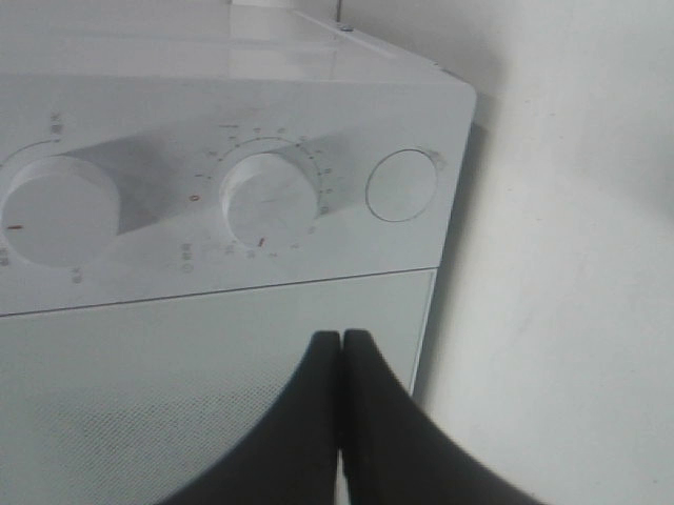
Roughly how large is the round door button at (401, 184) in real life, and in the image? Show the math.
True size ≈ 3.4 cm
Edges: (401, 150), (401, 221)
Size in the image = 221 - 150 = 71 px
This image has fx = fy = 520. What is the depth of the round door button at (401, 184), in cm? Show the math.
Distance = focal length · true size / size in the image = 520 · 3.4 / 71 = 24.9 cm
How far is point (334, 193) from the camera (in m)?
0.227
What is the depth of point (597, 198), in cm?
19.1
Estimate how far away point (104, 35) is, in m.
0.251
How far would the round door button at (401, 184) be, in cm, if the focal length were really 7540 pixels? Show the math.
Distance = focal length · true size / size in the image = 7540 · 3.4 / 71 = 361.1 cm
